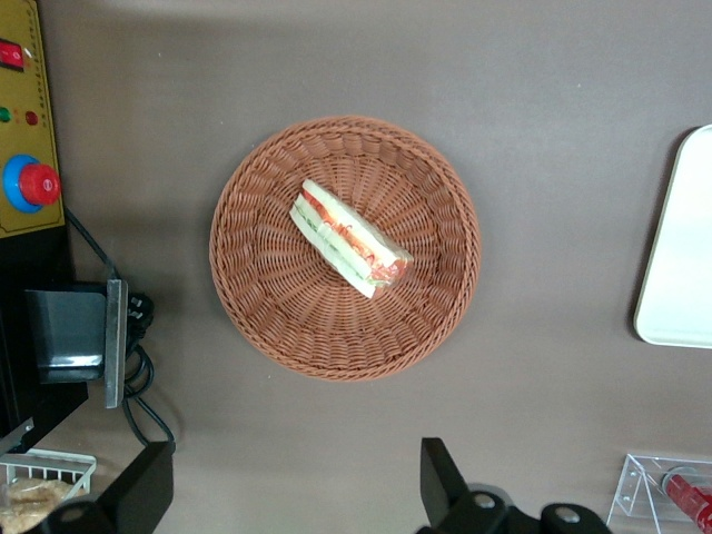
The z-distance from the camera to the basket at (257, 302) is 20 inches.
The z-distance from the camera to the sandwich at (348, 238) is 16 inches.
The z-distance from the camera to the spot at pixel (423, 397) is 23 inches.
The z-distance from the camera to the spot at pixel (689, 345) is 22 inches.
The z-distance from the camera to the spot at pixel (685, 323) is 21 inches.
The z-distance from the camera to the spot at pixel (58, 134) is 19 inches.
